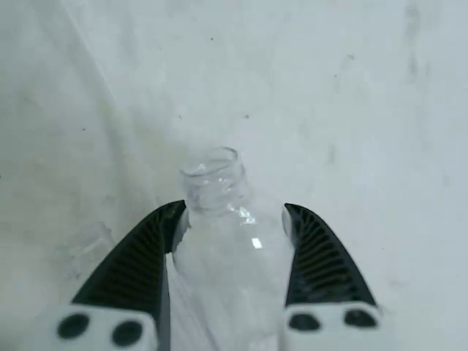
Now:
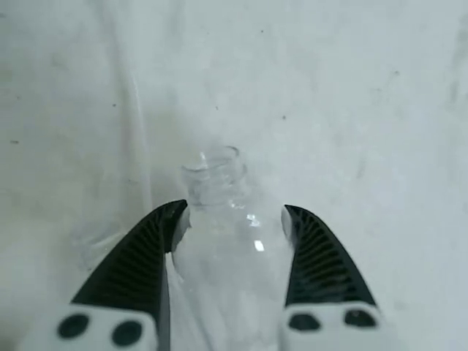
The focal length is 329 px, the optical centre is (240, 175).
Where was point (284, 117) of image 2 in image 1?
[246, 116]
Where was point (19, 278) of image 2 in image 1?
[20, 300]
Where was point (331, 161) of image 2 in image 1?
[300, 151]
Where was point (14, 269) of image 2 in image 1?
[14, 292]
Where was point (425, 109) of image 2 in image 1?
[386, 87]
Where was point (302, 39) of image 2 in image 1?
[252, 40]
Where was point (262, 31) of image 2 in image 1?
[212, 38]
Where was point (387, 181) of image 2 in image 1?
[360, 162]
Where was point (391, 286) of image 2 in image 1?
[381, 264]
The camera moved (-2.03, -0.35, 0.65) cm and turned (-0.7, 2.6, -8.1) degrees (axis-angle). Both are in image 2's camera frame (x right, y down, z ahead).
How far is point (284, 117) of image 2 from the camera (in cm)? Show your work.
In image 1: (246, 116)
Lens distortion: small
With the camera's turn undone = (246, 116) rotated by (0.7, -2.6, 8.1) degrees = (240, 112)
Parallax in x = 240 - 284 = -44 px
Pixels from centre = 240 - 240 = 0 px
Depth = (focal length * move right - pixels from centre * move ahead) / parallax = (329 * (-2.03) - 0 * 0.65) / (-44) = (-667.87 - 0) / (-44) = -667.87 / (-44) = 15.2 cm
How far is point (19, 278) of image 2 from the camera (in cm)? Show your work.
In image 1: (20, 300)
Lens distortion: small
With the camera's turn undone = (20, 300) rotated by (0.7, -2.6, 8.1) degrees = (-17, 265)
Parallax in x = -17 - 19 = -36 px
Pixels from centre = -17 - 240 = -257 px
Depth = (focal length * move right - pixels from centre * move ahead) / parallax = (329 * (-2.03) - (-257) * 0.65) / (-36) = (-667.87 - (-167.05)) / (-36) = -500.82 / (-36) = 13.9 cm
